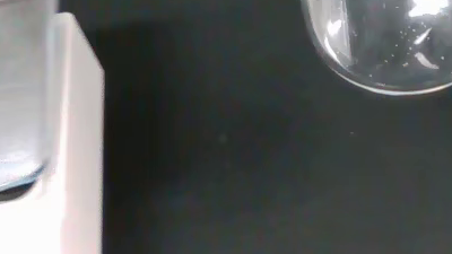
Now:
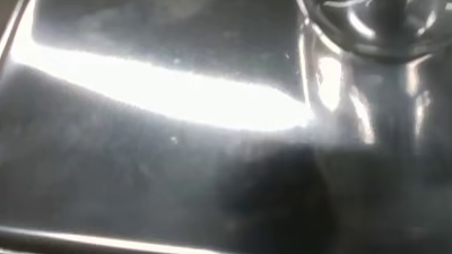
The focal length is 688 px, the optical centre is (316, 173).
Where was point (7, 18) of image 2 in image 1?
out of view
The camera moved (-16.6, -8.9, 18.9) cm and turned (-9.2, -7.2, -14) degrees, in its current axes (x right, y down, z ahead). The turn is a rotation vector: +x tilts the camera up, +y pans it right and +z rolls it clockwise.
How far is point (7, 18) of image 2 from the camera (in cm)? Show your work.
Match in image 1: out of view, so can't triangulate
Estimated depth ≈ 17.4 cm
